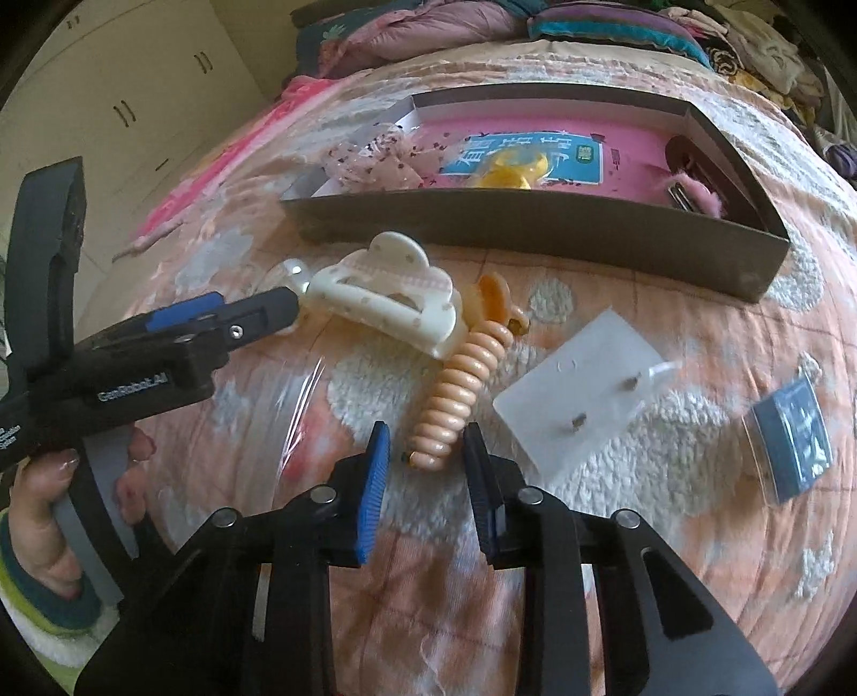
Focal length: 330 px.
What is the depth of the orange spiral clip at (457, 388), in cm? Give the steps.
True span ≈ 6.0 cm
Opposite edges: (414, 466), (496, 322)
Apparent span = √((496 − 414)² + (466 − 322)²) = 166 px
Depth = focal length × true span / apparent span = 330 × 6.0 / 166 = 11.9 cm
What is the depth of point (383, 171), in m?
0.193
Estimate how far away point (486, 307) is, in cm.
12.7
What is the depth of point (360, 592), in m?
0.101
